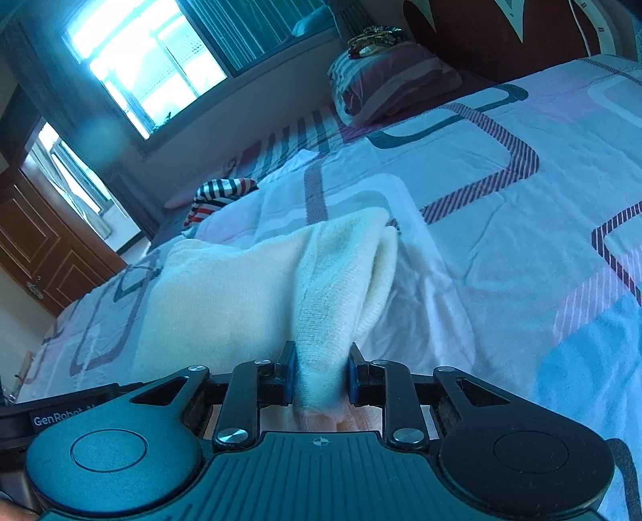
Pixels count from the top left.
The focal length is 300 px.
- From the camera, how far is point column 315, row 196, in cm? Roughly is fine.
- approximately 35 cm
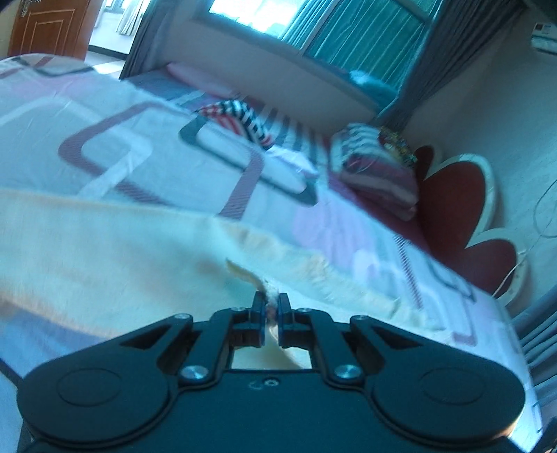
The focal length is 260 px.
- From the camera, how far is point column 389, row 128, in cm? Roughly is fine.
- approximately 167 cm
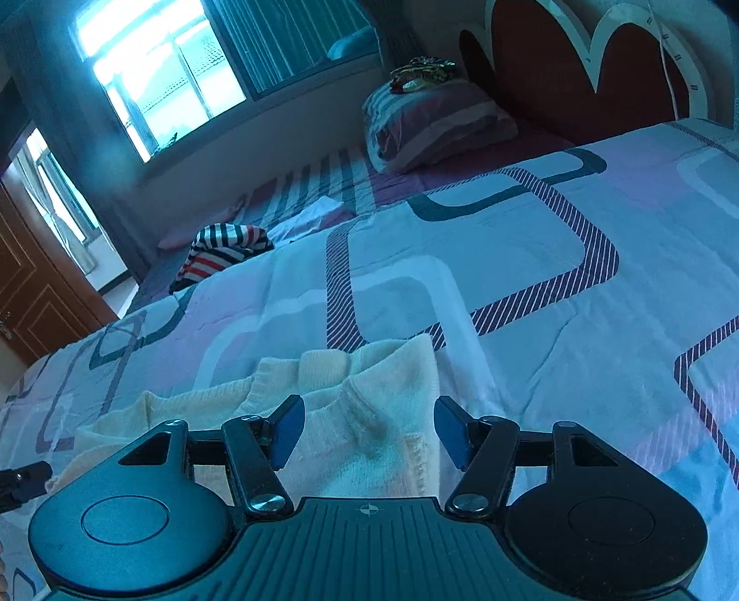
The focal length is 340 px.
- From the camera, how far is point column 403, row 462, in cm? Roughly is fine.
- approximately 17 cm
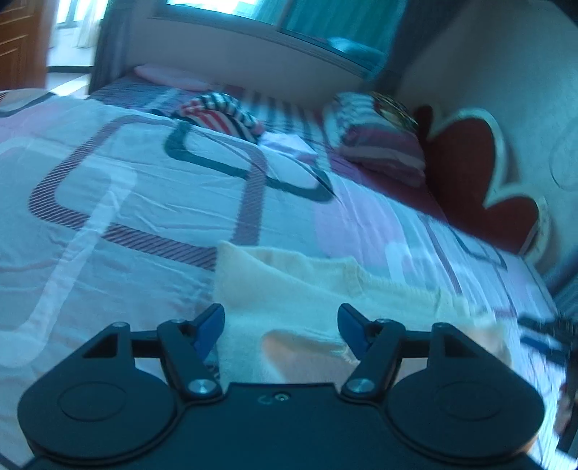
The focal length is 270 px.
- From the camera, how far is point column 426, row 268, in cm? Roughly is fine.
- approximately 36 cm
